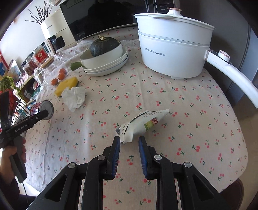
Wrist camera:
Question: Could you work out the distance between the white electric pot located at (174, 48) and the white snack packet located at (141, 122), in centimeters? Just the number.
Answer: 18.0

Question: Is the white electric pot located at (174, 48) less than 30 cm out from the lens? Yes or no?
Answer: Yes

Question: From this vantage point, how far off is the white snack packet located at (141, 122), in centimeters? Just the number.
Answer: 14.2

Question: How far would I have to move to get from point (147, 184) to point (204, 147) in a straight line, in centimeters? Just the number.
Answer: 12.8

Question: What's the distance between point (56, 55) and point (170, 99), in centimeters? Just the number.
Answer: 61.6

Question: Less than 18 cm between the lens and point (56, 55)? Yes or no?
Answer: No

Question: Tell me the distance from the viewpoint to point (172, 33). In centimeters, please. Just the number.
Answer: 14.2

